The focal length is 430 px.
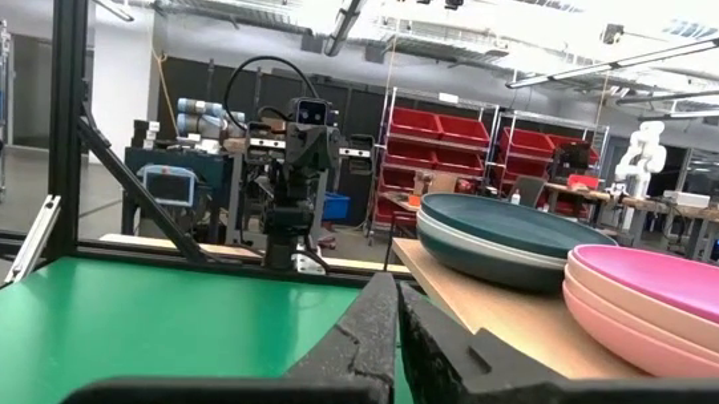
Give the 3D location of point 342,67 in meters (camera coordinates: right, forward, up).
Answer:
(-0.200, 4.940, 1.533)

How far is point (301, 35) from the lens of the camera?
192.73 inches

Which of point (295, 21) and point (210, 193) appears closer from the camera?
point (210, 193)

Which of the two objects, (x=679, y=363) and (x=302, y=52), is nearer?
(x=679, y=363)

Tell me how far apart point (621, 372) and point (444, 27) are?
16.063 ft

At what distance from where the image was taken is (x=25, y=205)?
3494 mm

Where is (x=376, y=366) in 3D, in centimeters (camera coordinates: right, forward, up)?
(0.2, 6.1, -2.3)

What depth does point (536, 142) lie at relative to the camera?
14.761 ft

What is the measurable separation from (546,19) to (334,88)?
226.0 centimetres

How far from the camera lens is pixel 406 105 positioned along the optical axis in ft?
15.027

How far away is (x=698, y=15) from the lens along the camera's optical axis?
3.877m

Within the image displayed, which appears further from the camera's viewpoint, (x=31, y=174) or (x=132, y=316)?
(x=31, y=174)

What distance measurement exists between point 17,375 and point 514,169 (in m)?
4.558

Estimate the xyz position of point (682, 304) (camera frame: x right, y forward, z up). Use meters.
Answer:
(0.165, 0.221, -0.053)

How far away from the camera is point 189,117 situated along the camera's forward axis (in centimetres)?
253.4

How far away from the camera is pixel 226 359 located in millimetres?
461

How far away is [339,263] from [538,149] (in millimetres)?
4159

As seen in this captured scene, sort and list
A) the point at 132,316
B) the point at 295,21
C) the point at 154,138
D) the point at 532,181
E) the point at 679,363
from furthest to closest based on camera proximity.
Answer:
the point at 295,21
the point at 532,181
the point at 154,138
the point at 132,316
the point at 679,363

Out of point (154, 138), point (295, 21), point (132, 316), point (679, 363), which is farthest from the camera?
point (295, 21)

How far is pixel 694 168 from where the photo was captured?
5.187 m

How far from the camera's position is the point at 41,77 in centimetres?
430.9

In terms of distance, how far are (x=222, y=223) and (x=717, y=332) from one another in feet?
9.628

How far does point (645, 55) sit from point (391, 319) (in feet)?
17.444
